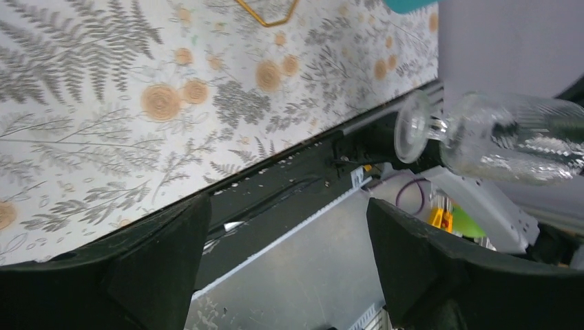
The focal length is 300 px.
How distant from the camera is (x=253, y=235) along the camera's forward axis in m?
0.436

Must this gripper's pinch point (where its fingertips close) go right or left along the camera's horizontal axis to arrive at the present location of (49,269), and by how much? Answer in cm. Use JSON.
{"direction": "left", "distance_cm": 4.3}

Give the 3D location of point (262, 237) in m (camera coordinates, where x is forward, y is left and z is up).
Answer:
(0.450, 0.047, -0.105)

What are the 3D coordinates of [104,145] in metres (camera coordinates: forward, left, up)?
(0.295, 0.190, 0.023)

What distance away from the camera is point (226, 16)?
1.143ft

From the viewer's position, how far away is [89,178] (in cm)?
29.2

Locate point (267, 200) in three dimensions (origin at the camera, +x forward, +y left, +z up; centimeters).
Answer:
(44.4, 3.9, -4.8)

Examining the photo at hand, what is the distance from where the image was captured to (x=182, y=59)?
32.6 cm

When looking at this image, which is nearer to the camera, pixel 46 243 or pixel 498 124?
pixel 498 124

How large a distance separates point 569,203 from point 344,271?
509 mm

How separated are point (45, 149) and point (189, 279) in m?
0.245

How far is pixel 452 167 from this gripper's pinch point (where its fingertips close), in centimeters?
15.0

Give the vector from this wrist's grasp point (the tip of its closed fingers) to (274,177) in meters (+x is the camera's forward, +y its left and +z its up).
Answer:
(0.295, 0.026, 0.004)

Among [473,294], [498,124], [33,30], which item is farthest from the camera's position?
[33,30]

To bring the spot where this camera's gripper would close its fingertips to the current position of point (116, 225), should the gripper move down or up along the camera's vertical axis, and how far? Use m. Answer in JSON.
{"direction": "down", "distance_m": 0.043}

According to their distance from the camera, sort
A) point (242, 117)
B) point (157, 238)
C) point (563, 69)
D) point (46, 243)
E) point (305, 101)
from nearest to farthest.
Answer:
point (157, 238) < point (46, 243) < point (242, 117) < point (305, 101) < point (563, 69)

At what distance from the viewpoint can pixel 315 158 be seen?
0.491 m

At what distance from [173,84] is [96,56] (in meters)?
0.073

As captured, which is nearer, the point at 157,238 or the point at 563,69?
the point at 157,238

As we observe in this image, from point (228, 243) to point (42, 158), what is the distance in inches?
9.07

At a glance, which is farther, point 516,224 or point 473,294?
point 516,224

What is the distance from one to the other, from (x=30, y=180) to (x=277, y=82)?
294 millimetres

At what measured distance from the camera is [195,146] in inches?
14.04

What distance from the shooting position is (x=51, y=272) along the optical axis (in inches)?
2.07

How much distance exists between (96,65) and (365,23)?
0.415 m

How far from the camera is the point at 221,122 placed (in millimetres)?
372

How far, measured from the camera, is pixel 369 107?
561 mm
